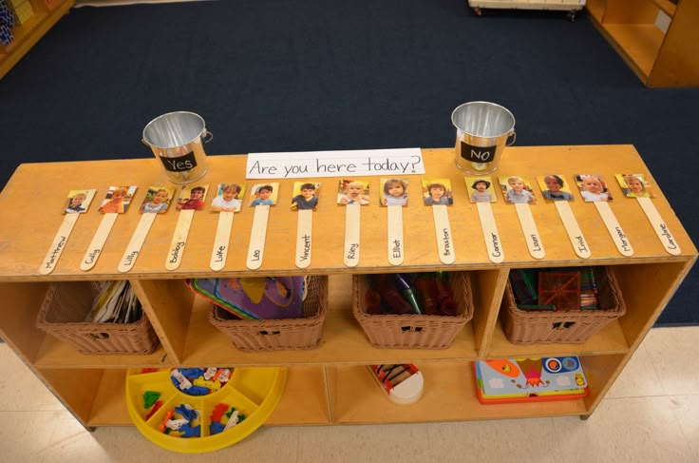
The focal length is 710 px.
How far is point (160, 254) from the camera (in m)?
1.150
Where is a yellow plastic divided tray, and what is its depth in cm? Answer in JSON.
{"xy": [231, 394], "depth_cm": 149.9}
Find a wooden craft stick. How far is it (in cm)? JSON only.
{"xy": [257, 237], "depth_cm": 116.5}
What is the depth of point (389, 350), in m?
1.306
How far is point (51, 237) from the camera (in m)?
1.184
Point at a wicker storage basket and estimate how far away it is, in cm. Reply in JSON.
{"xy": [563, 318], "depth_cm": 122.2}
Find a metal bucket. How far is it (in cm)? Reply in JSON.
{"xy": [481, 135], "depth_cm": 127.8}
